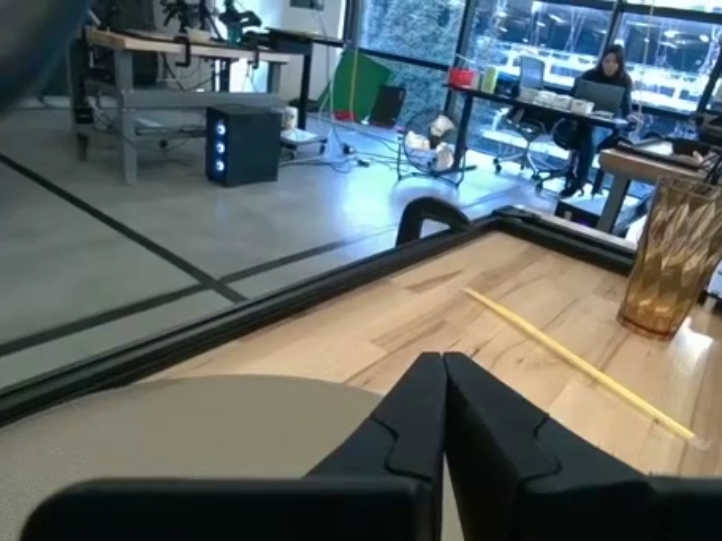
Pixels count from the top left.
Prompt: Cutting the print down the middle and keeping only the right piece, would you still have most of the yellow stick seen at (x=494, y=307)?
Response: yes

Prompt: To set a cup at the far left of the pair in the image, next to which object should it go, the cup seen at (x=699, y=211) or the yellow stick seen at (x=494, y=307)?
Response: the yellow stick

Prompt: Suppose you tipped the photo onto its side so its top edge faced right. Which of the yellow stick seen at (x=494, y=307) or the cup seen at (x=699, y=211) would sit nearer the right edge?
Response: the cup

Prompt: Rejecting the object shown lower in the frame, which of the cup seen at (x=699, y=211) or the yellow stick seen at (x=494, y=307) would be chosen?
Response: the cup

